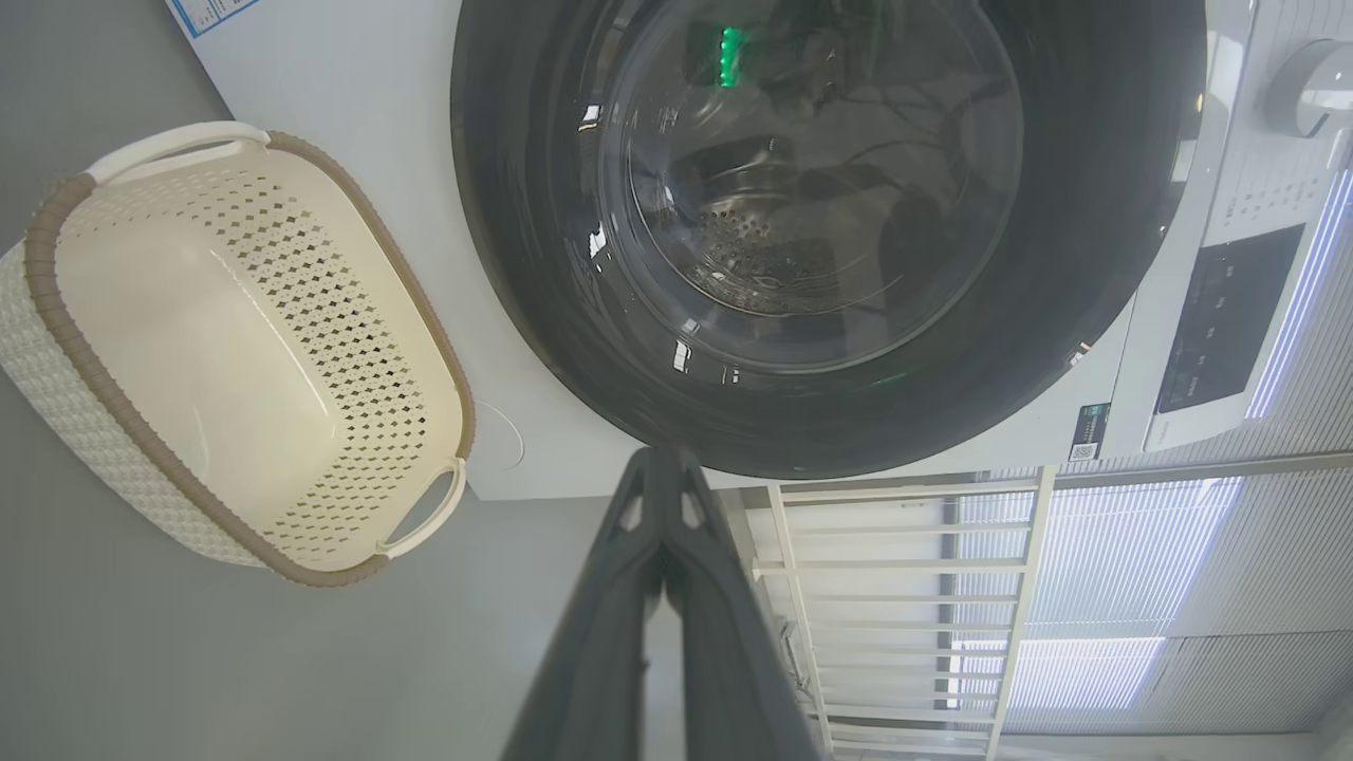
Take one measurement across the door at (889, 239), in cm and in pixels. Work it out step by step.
Actual span ≈ 44.9 cm
Endpoints: (474, 239), (1160, 239)
Span in pixels = 1160 - 474 = 686 px
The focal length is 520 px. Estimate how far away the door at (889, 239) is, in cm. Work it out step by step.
Distance from the camera = focal length · actual span / span in pixels = 520 · 44.9 / 686 = 34.0 cm
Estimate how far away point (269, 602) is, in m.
0.398
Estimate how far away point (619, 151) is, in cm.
38.1
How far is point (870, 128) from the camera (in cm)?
35.9
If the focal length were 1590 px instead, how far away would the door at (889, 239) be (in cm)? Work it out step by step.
Distance from the camera = focal length · actual span / span in pixels = 1590 · 44.9 / 686 = 104.1 cm
